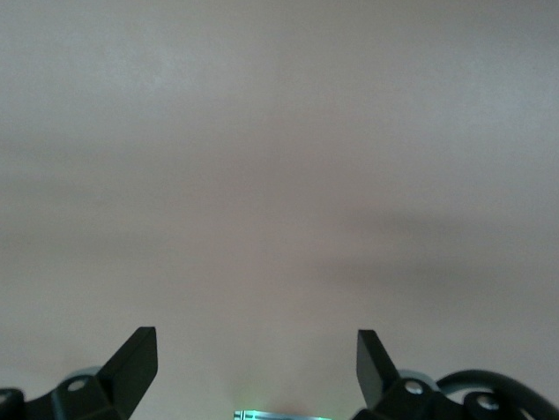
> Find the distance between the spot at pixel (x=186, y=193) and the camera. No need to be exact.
About 22 inches.
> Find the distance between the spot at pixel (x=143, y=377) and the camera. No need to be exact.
About 5 inches.
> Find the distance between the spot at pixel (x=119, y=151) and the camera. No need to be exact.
About 22 inches.
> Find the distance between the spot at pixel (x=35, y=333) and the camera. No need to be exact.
About 25 inches.
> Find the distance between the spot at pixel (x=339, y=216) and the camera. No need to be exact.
About 22 inches.
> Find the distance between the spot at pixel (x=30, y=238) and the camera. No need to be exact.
About 23 inches.
